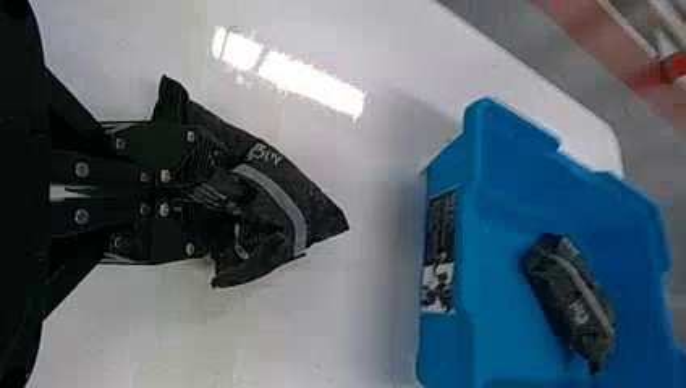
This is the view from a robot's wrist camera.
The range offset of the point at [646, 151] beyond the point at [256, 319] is 263 cm.
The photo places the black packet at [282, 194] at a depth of 20 cm.
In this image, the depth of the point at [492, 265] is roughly 34 cm.
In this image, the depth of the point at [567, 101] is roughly 51 cm.
